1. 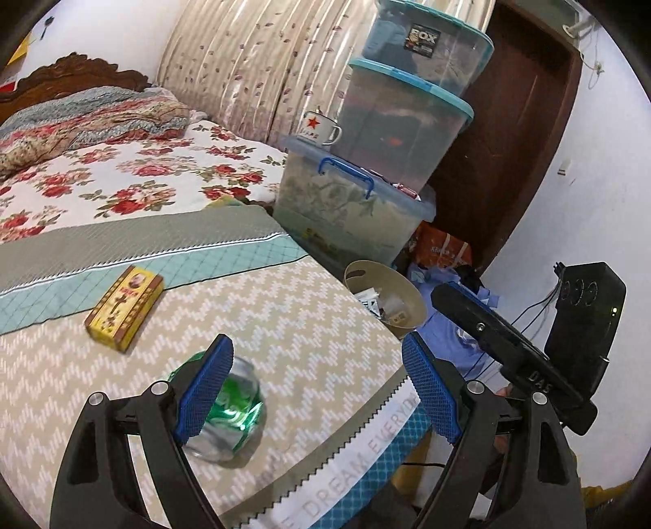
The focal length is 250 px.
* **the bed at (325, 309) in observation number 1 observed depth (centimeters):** 40.9
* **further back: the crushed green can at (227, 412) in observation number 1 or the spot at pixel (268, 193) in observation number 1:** spot at pixel (268, 193) in observation number 1
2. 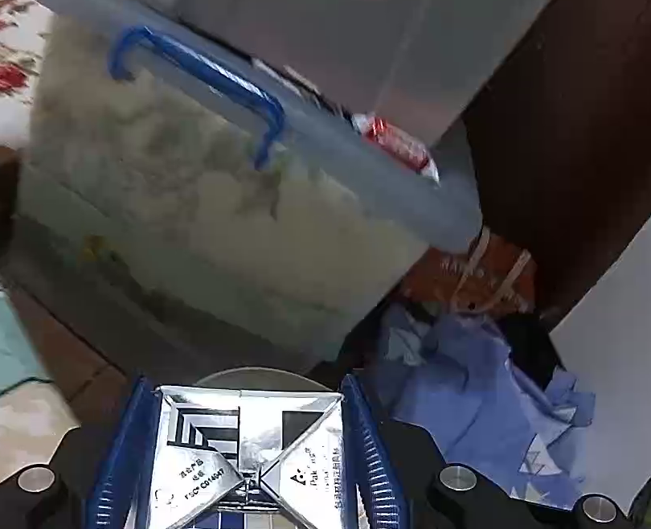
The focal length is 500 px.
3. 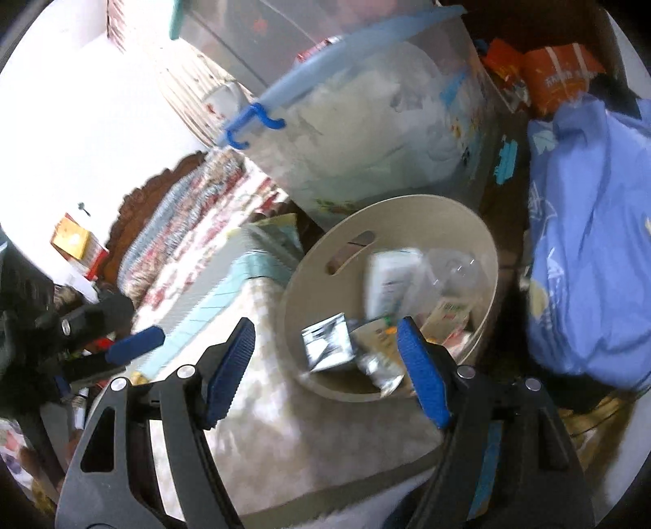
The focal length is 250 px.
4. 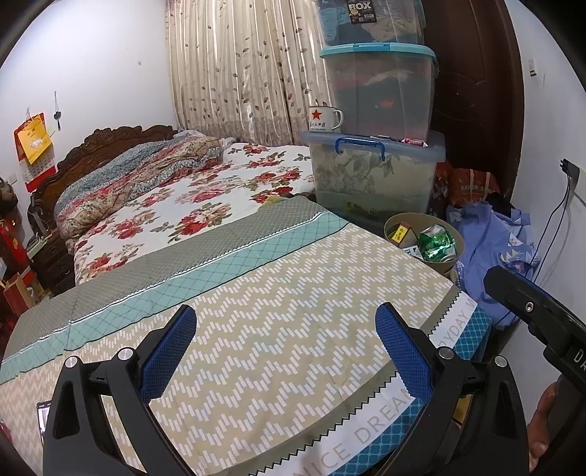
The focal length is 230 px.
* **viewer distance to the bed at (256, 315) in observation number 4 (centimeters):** 32.6
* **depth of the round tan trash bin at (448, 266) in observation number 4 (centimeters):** 40.4
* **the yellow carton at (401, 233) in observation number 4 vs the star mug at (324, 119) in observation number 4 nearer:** yellow carton
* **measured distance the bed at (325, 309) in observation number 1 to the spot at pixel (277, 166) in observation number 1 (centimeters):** 99.6
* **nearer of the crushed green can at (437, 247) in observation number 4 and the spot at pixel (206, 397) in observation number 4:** spot at pixel (206, 397) in observation number 4
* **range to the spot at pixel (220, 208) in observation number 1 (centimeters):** 55.6
